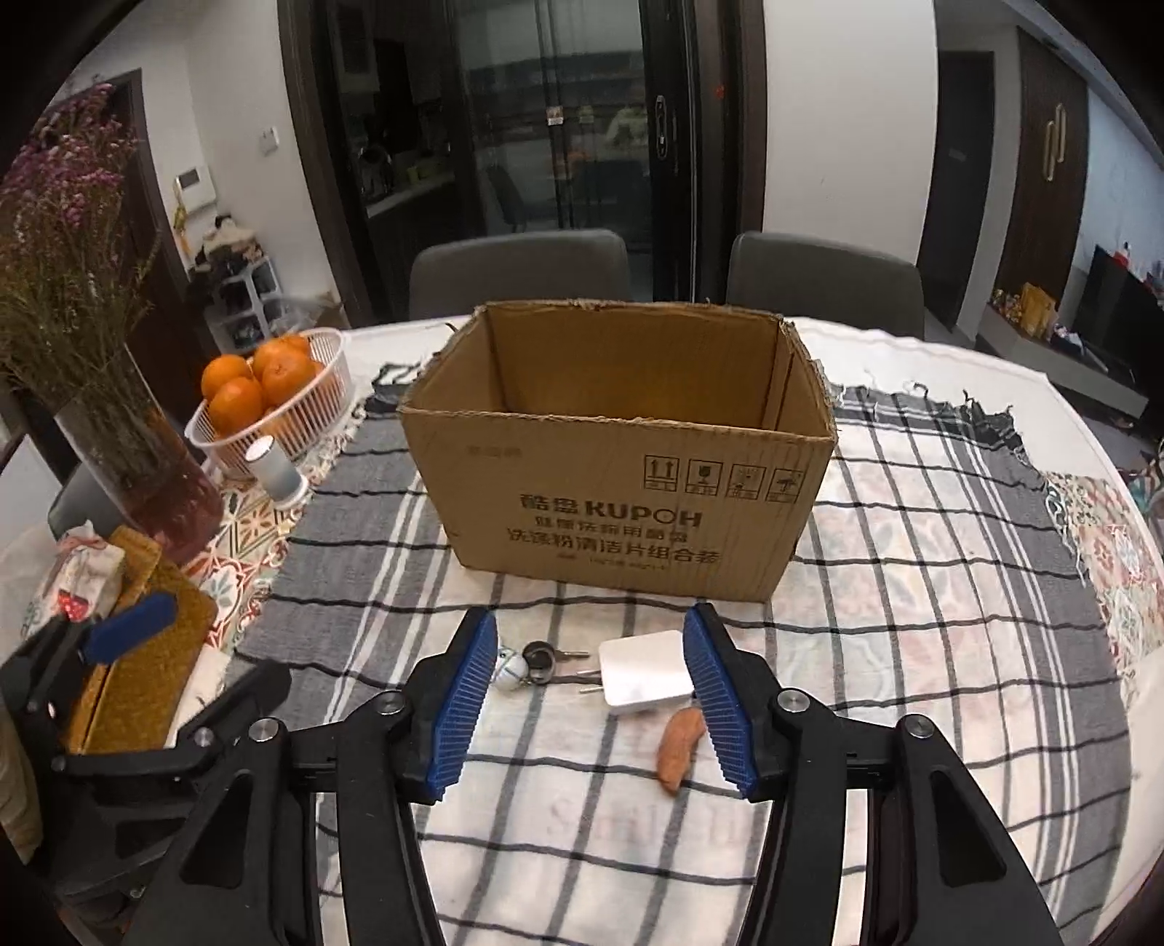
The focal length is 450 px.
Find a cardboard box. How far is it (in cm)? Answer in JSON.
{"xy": [616, 444], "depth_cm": 21.4}
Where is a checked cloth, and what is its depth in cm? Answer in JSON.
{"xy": [931, 589], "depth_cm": 28.6}
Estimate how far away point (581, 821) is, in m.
0.21
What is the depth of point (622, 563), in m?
0.29
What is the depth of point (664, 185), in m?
1.19
